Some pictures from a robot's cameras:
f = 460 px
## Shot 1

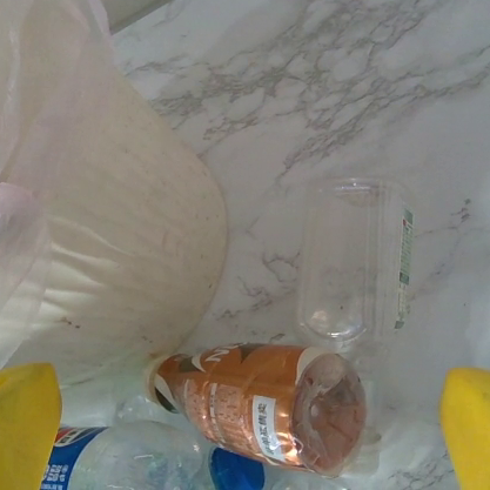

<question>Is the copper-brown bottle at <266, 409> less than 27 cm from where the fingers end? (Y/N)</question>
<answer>Y</answer>
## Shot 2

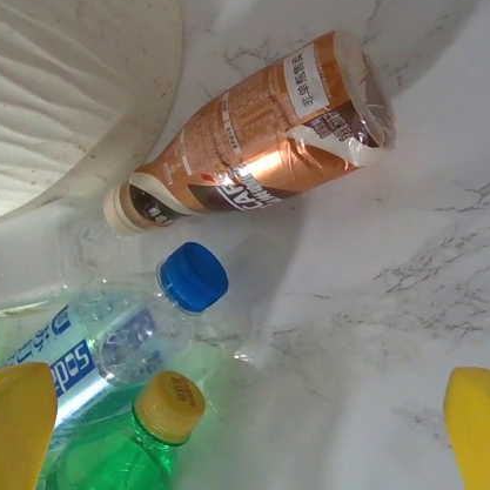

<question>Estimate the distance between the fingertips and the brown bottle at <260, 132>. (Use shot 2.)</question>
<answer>12.0 cm</answer>
